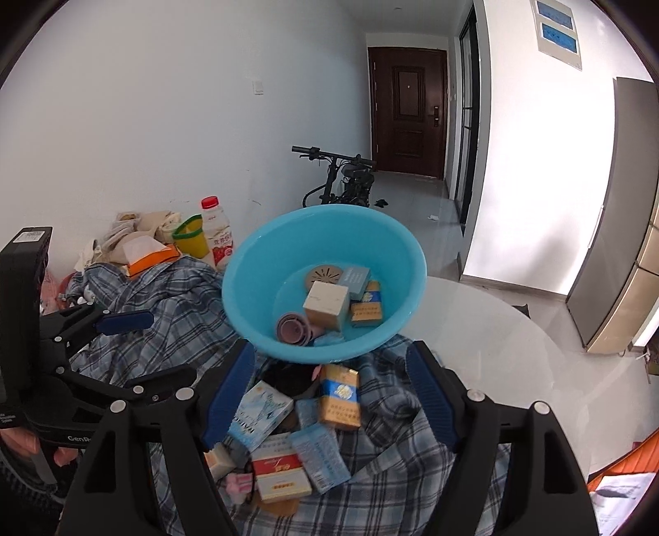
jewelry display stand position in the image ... no jewelry display stand visible
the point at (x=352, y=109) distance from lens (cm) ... 258.5
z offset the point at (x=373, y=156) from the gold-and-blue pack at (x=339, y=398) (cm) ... 354.7
